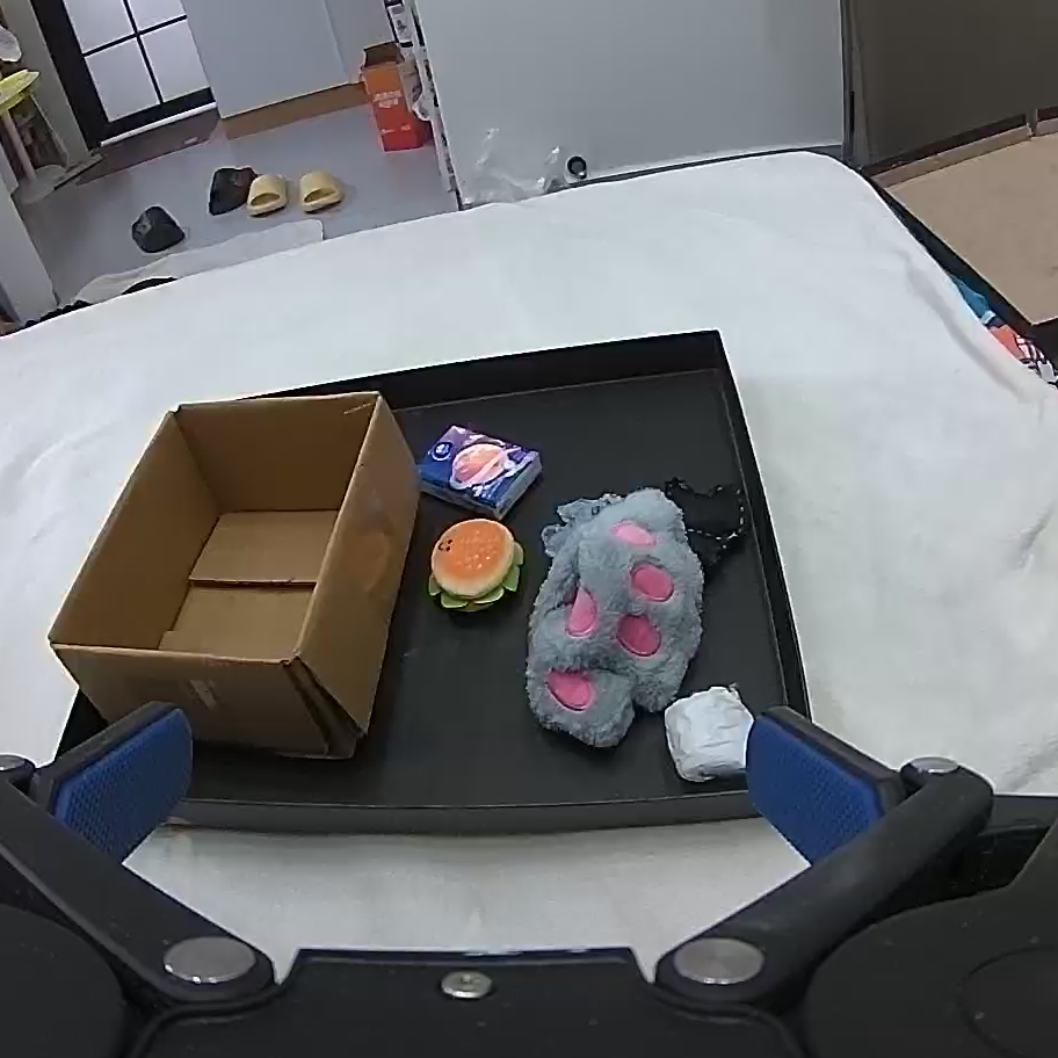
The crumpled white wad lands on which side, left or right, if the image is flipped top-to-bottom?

right

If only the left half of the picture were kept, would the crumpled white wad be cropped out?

yes

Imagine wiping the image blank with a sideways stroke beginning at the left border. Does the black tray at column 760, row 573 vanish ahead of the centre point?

no

